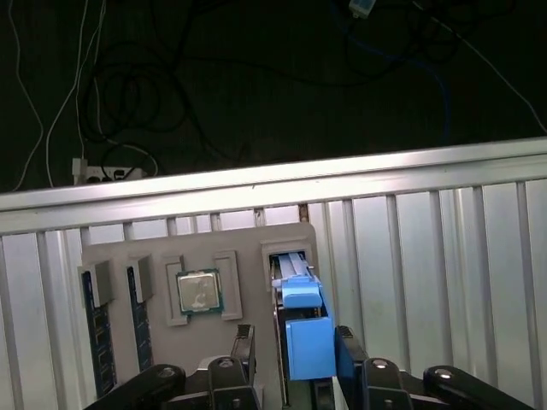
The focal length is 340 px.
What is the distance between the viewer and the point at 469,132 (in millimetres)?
1139

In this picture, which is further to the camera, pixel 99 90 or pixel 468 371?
pixel 99 90

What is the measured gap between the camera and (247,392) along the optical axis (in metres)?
0.09

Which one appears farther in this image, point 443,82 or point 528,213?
point 443,82

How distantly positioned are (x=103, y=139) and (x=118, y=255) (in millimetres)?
985

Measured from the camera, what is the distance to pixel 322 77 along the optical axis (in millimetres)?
1127

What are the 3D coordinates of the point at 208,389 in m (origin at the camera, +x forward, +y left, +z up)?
(0.099, 0.019, -0.053)

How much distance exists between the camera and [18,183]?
1.14 metres

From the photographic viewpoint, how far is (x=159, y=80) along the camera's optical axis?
1.13 meters

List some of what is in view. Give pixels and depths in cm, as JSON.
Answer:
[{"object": "processor chip", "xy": [198, 291], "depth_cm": 28.7}, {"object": "disk", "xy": [299, 299], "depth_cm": 15.7}, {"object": "grey parts tray", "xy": [257, 243], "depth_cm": 29.7}]

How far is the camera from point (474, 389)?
98 millimetres

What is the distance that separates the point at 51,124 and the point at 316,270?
1.21m

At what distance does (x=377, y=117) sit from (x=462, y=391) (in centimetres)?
113.7

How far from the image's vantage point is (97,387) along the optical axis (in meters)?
0.27

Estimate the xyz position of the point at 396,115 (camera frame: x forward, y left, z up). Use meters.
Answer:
(1.134, -0.413, 0.316)

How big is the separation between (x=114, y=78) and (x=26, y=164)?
42.4 centimetres

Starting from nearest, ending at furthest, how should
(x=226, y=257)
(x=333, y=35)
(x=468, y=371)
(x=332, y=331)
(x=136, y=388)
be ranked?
(x=136, y=388)
(x=332, y=331)
(x=226, y=257)
(x=468, y=371)
(x=333, y=35)

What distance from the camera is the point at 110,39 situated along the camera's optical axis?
3.698 feet
